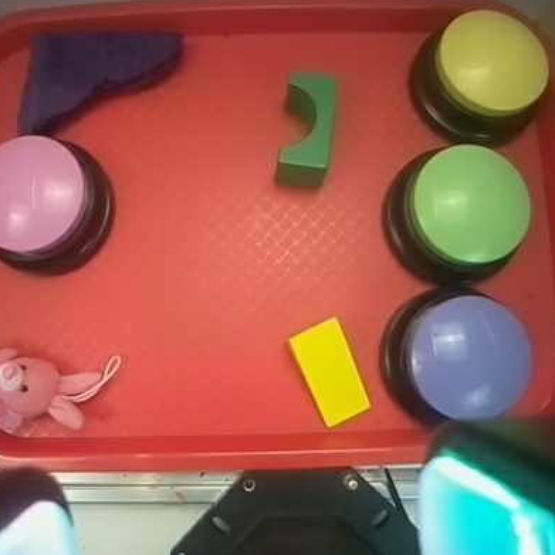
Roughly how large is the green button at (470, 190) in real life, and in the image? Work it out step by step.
True span ≈ 7.1 cm
Endpoints: (470, 145), (470, 264)
Span in pixels = 264 − 145 = 119 px
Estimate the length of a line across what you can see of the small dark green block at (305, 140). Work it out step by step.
True span ≈ 6.7 cm
Endpoints: (300, 185), (314, 72)
Span in pixels = √((314 − 300)² + (185 − 72)²) = 114 px
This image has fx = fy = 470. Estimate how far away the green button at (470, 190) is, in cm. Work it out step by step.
Depth = focal length × true span ÷ span in pixels = 470 × 7.1 ÷ 119 = 28.0 cm
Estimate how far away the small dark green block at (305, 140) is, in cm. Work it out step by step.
Depth = focal length × true span ÷ span in pixels = 470 × 6.7 ÷ 114 = 27.6 cm
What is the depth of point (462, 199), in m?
0.268
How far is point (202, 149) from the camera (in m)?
0.303
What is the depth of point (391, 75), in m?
0.310
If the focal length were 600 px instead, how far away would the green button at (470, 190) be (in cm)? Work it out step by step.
Depth = focal length × true span ÷ span in pixels = 600 × 7.1 ÷ 119 = 35.8 cm
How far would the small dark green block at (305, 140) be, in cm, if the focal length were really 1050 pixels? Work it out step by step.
Depth = focal length × true span ÷ span in pixels = 1050 × 6.7 ÷ 114 = 61.7 cm
